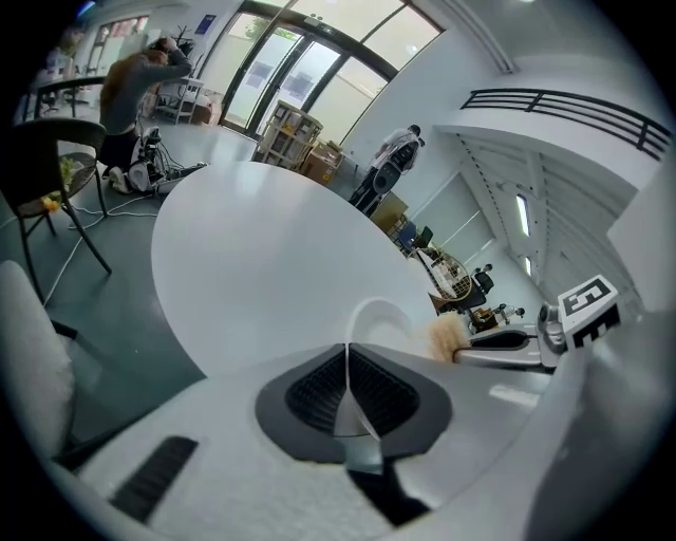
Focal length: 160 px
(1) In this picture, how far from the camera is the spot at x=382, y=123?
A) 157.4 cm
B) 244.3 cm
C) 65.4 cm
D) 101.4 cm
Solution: B
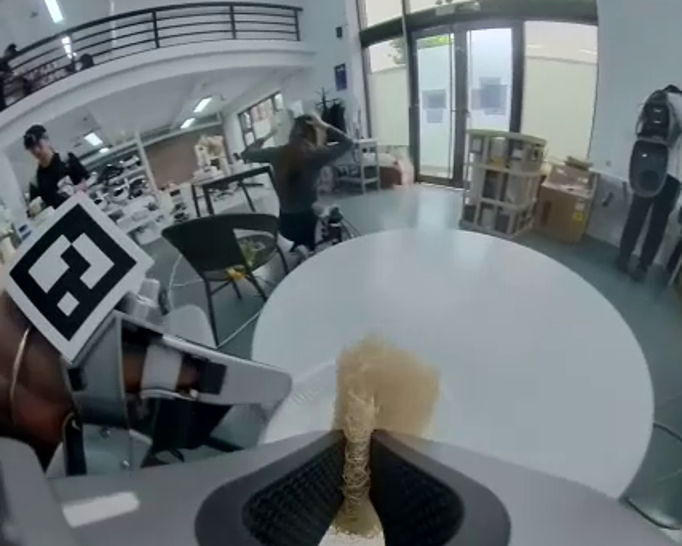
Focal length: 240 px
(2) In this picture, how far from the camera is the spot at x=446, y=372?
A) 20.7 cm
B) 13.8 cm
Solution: A
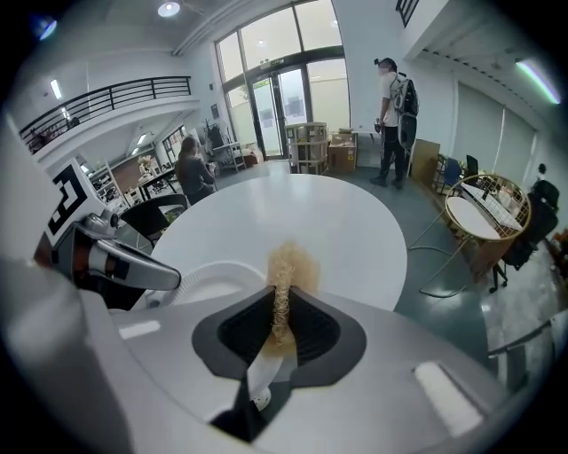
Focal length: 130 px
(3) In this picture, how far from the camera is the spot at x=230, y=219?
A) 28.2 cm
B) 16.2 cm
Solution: A
